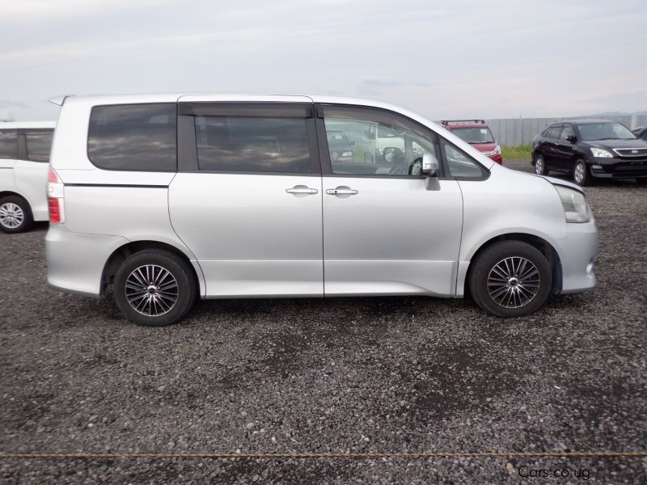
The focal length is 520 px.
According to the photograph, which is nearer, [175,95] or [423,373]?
[423,373]

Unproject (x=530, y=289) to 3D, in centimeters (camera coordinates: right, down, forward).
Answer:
(174, 40, 432)

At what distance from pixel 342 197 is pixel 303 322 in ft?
3.74

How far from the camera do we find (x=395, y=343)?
3961 millimetres

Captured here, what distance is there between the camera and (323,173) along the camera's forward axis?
418cm

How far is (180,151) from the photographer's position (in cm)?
416

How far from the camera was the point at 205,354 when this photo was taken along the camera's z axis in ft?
12.6

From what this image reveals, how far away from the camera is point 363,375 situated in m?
3.46

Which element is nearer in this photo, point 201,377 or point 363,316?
point 201,377

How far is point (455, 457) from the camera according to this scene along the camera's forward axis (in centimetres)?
259

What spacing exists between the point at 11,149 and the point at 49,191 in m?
5.92

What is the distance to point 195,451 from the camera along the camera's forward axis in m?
2.68

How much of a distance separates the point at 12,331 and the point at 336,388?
115 inches

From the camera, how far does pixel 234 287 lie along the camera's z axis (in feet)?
14.0

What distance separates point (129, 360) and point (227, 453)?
146cm

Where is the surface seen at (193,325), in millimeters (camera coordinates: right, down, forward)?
(-1110, 709, 4410)

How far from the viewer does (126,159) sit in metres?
4.14

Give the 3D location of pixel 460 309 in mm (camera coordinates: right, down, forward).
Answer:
(1226, 604, 4613)

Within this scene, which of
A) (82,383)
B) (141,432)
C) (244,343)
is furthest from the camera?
(244,343)

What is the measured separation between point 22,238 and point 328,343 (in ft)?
22.4

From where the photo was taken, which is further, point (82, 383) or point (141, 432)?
point (82, 383)

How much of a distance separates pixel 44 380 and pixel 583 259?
4.22 meters

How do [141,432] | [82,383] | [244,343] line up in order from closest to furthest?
1. [141,432]
2. [82,383]
3. [244,343]
